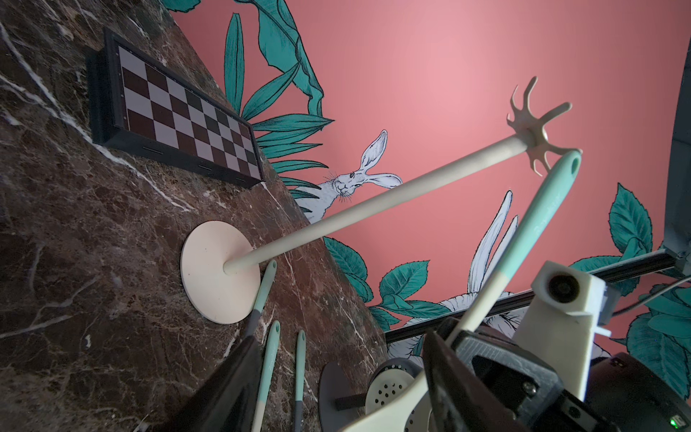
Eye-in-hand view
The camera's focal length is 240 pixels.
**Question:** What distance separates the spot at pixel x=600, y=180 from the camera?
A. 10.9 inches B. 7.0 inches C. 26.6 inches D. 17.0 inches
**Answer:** C.

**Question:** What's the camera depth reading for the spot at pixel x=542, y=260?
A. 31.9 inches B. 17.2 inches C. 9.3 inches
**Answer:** A.

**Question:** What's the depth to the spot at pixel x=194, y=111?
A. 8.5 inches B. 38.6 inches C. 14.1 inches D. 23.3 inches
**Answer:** C.

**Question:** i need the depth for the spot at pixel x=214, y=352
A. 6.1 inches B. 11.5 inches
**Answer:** B.

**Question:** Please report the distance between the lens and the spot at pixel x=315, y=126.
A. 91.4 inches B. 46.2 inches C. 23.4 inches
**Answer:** C.

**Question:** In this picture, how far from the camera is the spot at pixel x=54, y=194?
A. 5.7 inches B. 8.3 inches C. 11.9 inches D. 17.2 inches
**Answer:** B.

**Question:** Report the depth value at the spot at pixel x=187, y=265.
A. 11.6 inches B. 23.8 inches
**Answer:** A.

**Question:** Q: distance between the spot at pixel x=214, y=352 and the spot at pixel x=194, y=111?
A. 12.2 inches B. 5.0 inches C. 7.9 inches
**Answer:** A.

